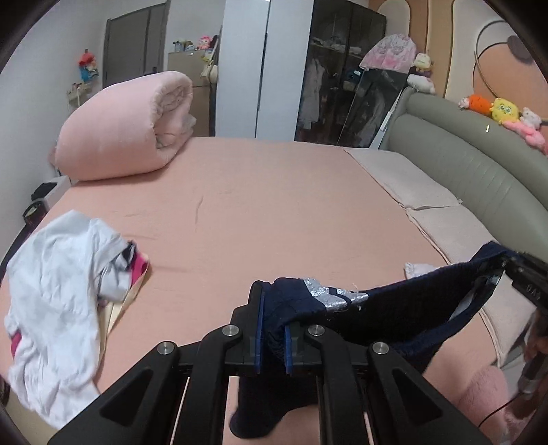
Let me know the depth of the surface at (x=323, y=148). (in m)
1.157
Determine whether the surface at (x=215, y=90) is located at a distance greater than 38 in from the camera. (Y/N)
Y.
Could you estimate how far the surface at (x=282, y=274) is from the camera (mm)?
436
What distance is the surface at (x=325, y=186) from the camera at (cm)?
76.1
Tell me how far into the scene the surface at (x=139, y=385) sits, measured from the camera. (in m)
0.044
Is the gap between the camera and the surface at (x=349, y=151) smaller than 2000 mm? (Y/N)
Y.
